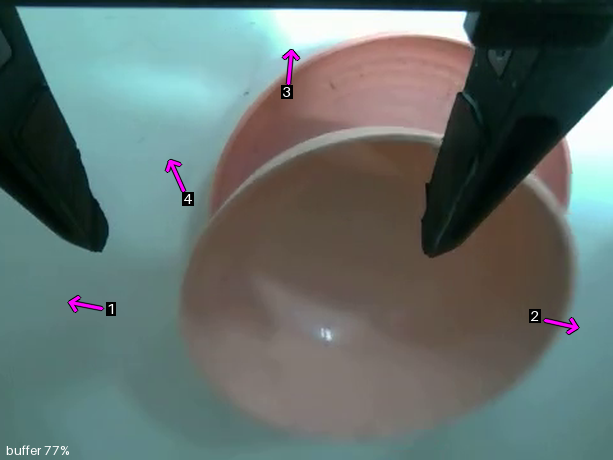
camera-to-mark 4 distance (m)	0.205
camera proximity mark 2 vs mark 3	mark 3
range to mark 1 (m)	0.244
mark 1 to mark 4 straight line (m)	0.113
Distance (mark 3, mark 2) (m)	0.253
